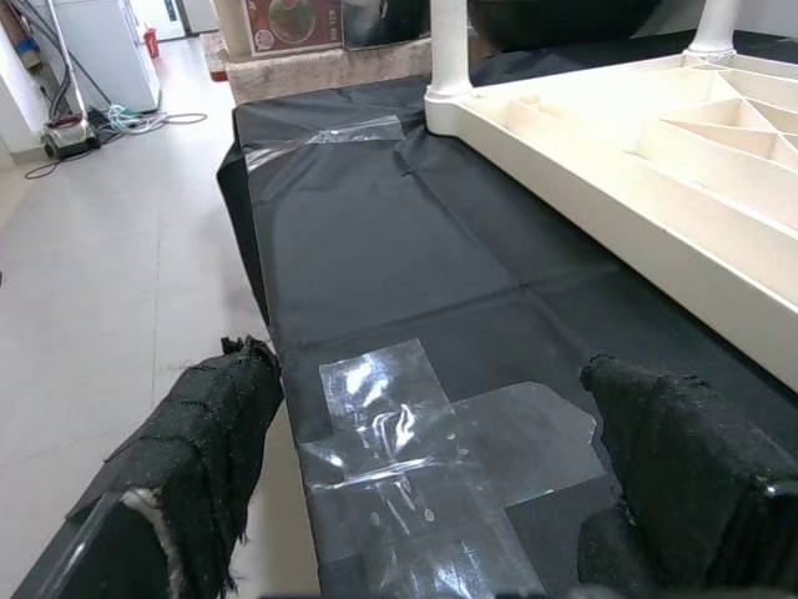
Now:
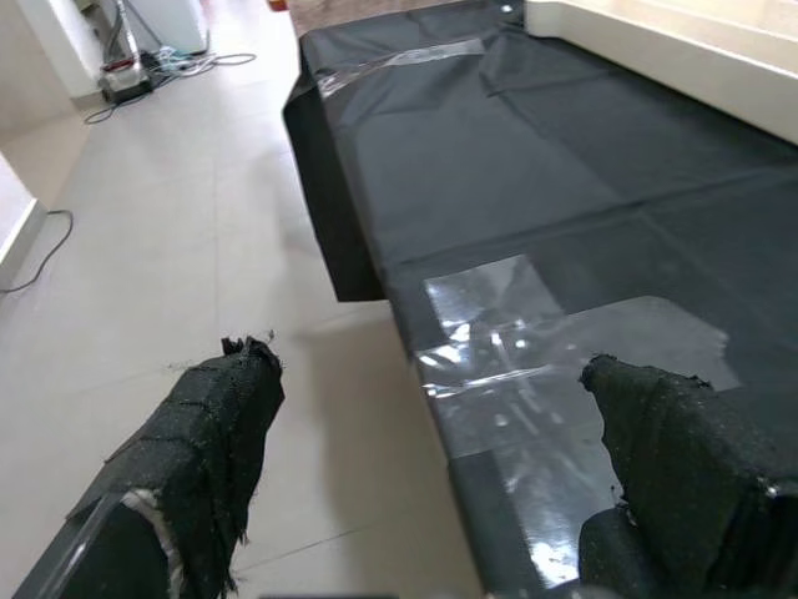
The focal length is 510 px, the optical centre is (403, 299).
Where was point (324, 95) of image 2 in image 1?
[249, 169]
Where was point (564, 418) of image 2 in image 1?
[436, 515]
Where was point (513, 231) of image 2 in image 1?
[409, 314]
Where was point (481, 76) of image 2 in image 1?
[397, 157]
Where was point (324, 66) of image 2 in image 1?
[251, 141]
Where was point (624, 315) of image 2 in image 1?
[504, 402]
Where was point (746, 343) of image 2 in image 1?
hidden
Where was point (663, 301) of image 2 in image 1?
[543, 387]
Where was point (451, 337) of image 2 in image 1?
[338, 428]
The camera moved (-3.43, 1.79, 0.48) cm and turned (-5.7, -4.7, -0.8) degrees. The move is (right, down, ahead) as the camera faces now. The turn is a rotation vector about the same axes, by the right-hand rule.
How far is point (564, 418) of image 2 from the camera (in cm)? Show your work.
Same point in image 1: (436, 515)
Lens distortion: small
Corrected for the turn = (436, 515) rotated by (5.7, 4.7, 0.8) degrees = (474, 460)
Parallax in x = 474 - 564 = -90 px
Pixels from centre = 474 - 403 = 71 px
Depth = (focal length * move right - pixels from centre * move ahead) / parallax = (510 * (-3.43) - 71 * 0.48) / (-90) = (-1749.3 - 34.08) / (-90) = -1783.38 / (-90) = 19.8 cm
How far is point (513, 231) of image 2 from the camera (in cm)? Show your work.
Same point in image 1: (409, 314)
Lens distortion: small
Corrected for the turn = (409, 314) rotated by (5.7, 4.7, 0.8) degrees = (451, 264)
Parallax in x = 451 - 513 = -62 px
Pixels from centre = 451 - 403 = 48 px
Depth = (focal length * move right - pixels from centre * move ahead) / parallax = (510 * (-3.43) - 48 * 0.48) / (-62) = (-1749.3 - 23.04) / (-62) = -1772.34 / (-62) = 28.6 cm
